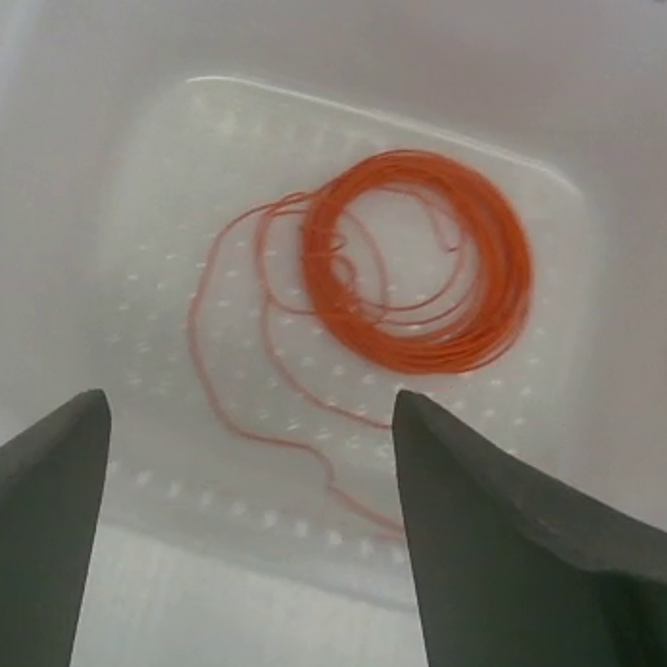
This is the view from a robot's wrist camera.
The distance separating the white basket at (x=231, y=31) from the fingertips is 32.1 cm.
